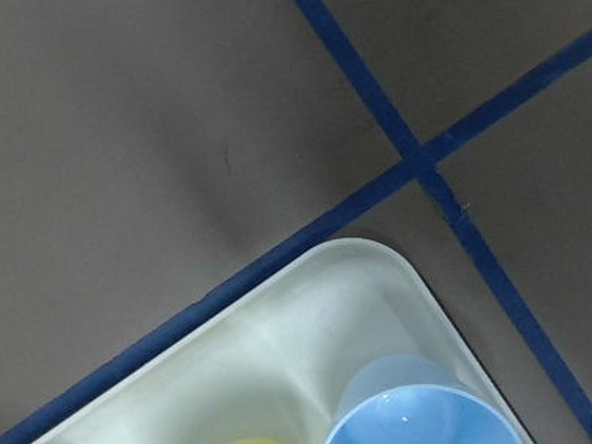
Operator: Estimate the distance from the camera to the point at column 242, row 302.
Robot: 31.1 centimeters.
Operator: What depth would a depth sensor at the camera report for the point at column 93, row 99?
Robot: 31.8 centimeters.
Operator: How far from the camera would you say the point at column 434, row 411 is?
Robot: 31.0 centimeters.
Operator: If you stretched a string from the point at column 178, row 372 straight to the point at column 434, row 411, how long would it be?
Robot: 11.9 centimeters.
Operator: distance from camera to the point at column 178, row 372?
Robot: 32.0 centimeters.
